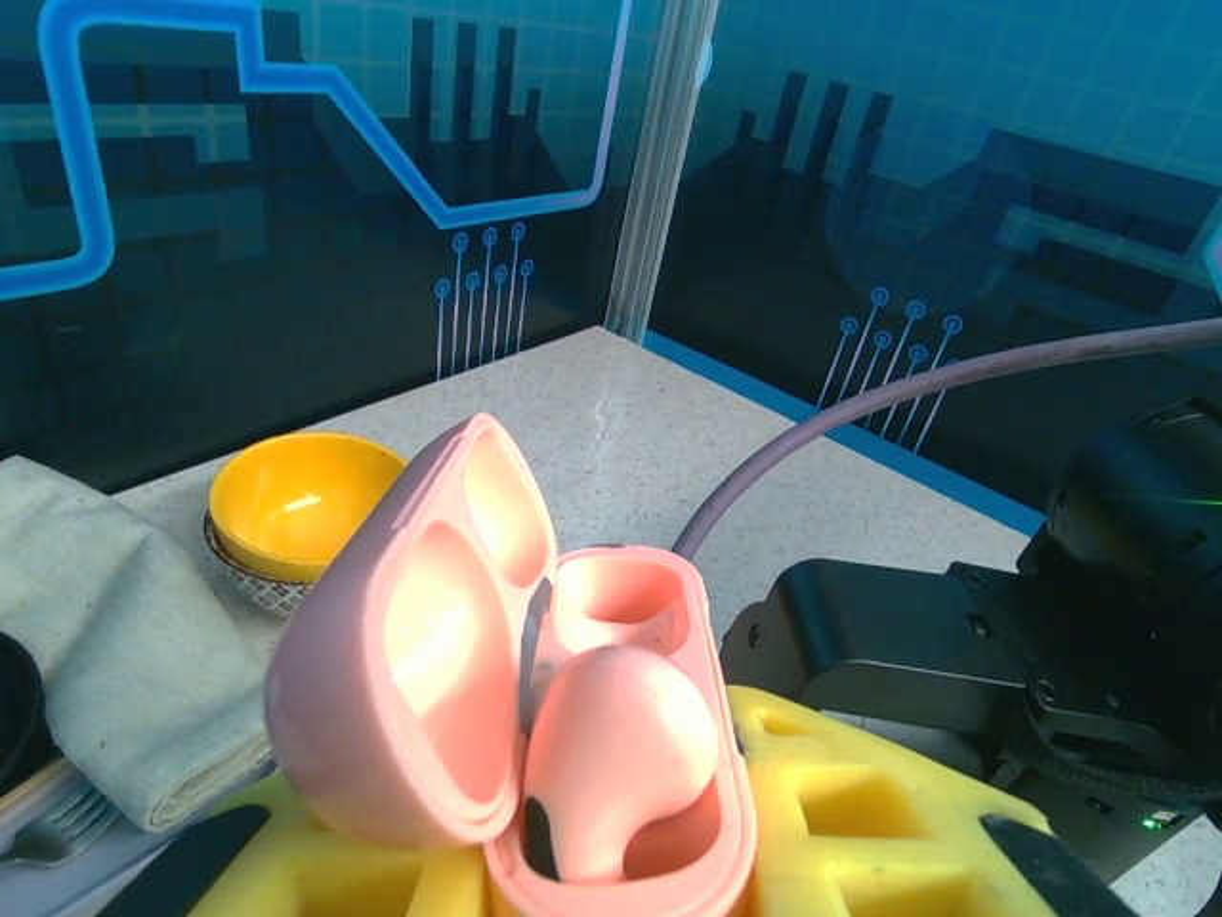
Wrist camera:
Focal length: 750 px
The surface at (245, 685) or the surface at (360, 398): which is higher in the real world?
surface at (245, 685)

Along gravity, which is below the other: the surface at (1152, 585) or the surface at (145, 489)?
surface at (145, 489)

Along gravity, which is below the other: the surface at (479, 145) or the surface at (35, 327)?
surface at (35, 327)

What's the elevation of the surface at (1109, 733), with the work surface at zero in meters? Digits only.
0.218

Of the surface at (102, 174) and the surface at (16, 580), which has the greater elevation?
surface at (102, 174)

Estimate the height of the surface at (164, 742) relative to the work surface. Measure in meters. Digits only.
0.037

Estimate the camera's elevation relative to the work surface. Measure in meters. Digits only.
0.337

